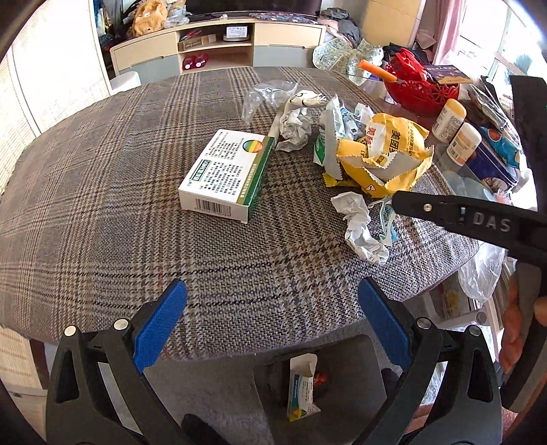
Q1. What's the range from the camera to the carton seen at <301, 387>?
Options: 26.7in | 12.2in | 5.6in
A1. 12.2in

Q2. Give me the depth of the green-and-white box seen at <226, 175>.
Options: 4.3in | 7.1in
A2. 7.1in

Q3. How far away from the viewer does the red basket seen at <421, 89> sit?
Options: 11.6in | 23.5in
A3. 11.6in

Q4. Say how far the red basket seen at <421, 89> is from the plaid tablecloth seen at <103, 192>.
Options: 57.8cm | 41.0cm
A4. 57.8cm

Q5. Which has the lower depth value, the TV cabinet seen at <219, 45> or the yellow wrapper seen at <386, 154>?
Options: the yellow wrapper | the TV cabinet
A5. the yellow wrapper

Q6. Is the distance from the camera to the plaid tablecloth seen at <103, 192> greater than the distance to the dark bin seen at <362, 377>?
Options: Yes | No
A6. No

